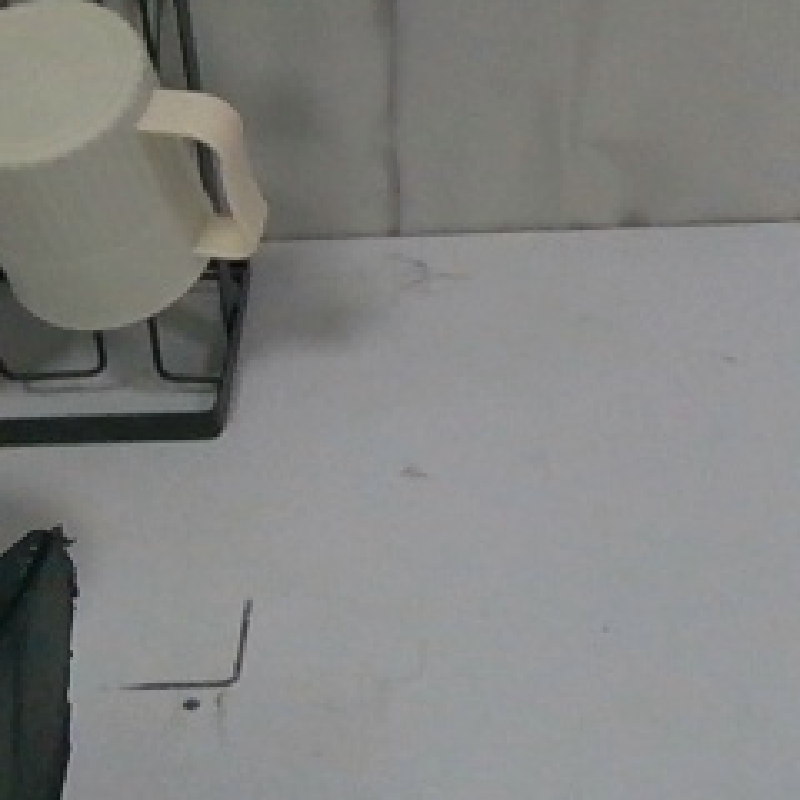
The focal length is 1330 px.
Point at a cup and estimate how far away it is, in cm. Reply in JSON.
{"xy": [65, 141], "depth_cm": 41.7}
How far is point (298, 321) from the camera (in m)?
0.588
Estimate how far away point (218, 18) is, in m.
0.568
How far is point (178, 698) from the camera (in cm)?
41.1
